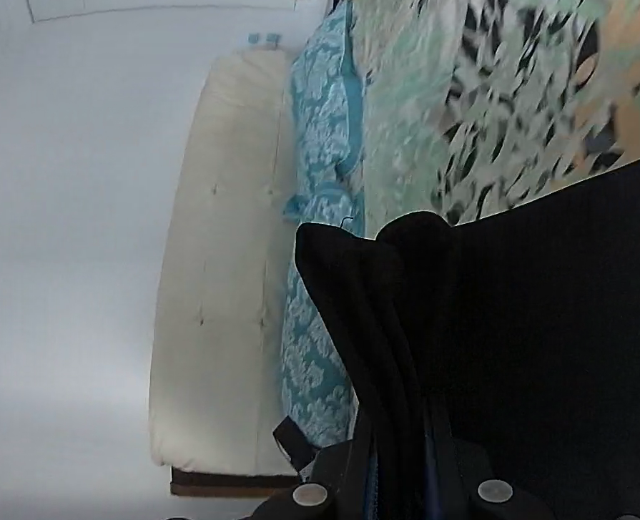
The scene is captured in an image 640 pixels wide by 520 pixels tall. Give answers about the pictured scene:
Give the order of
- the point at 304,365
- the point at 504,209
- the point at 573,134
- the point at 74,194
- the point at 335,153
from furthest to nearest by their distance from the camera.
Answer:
the point at 74,194, the point at 335,153, the point at 304,365, the point at 504,209, the point at 573,134

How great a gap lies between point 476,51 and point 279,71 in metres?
1.440

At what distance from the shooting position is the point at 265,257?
1340 millimetres

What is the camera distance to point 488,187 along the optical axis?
0.428 meters

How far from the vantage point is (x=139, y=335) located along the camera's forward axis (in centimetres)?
148.1

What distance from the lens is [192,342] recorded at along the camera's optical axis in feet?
4.081

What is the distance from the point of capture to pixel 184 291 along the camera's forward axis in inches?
51.54

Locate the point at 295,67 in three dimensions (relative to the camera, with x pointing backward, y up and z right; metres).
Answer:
(-1.657, 0.773, -0.121)

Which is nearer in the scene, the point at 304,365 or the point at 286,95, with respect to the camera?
the point at 304,365

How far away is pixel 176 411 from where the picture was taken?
1.186 metres

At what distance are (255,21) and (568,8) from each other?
239.1 centimetres

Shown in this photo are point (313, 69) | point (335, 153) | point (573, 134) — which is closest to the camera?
point (573, 134)

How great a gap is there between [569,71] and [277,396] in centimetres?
108.7

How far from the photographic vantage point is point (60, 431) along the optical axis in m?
1.296

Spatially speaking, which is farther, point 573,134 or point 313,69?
point 313,69

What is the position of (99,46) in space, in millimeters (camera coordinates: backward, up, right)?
(-2046, 1200, -1284)

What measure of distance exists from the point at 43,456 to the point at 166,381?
26.02 inches

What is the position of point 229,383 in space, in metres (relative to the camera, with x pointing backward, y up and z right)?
(-1.196, -0.343, -0.265)

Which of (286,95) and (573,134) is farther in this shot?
(286,95)

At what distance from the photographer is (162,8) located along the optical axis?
2.232 m

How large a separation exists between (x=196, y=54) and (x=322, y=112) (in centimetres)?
129.4

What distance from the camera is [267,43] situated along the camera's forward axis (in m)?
2.096

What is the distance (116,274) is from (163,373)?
0.530 metres
